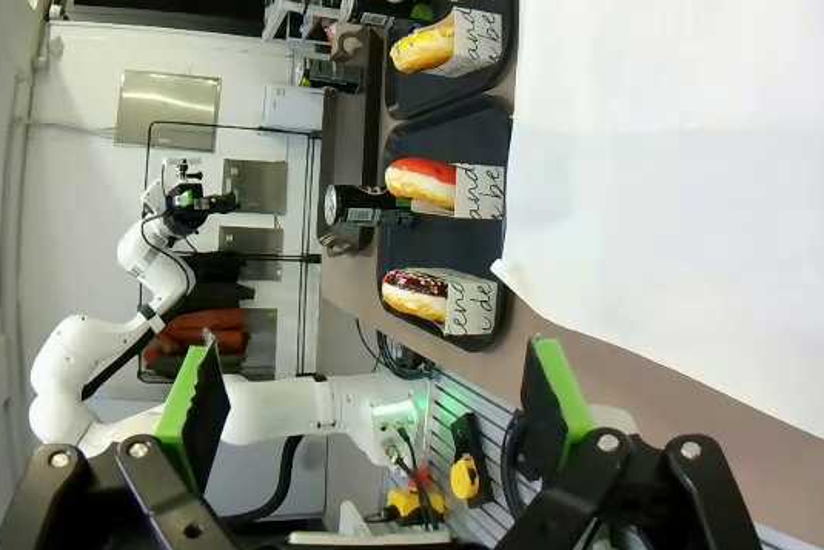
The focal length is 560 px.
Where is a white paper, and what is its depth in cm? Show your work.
Pixel: (479, 184)
Endpoints: (479, 165), (479, 219)
Size in the image = 219 − 165 = 54 px
Real size ≈ 4.9 cm
Distance = focal length × real size / size in the image = 560 × 4.9 / 54 = 50.8 cm
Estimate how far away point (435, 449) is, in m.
0.751
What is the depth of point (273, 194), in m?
3.132
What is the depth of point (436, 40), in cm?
53.2
